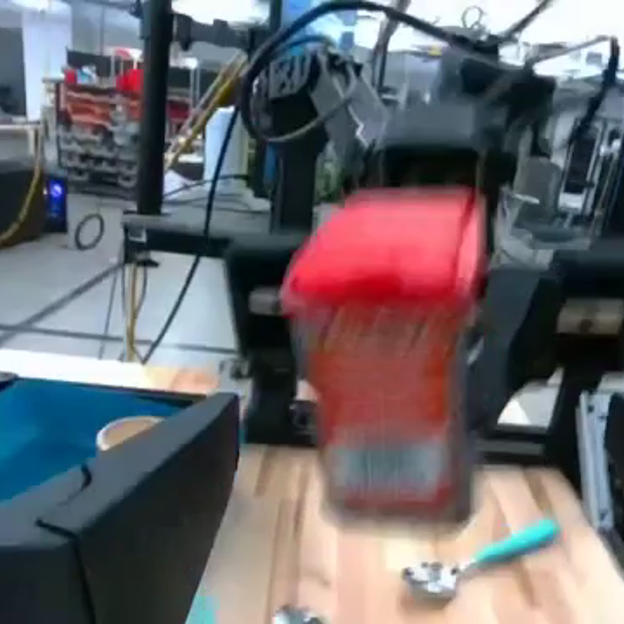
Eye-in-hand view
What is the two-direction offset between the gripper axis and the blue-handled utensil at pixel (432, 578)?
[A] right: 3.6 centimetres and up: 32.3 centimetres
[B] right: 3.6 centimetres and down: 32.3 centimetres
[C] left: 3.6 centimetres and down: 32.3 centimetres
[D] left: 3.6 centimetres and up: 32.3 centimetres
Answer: [B]
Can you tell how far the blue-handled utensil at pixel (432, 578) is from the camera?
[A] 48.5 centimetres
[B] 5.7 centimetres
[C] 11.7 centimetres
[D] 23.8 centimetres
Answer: [A]
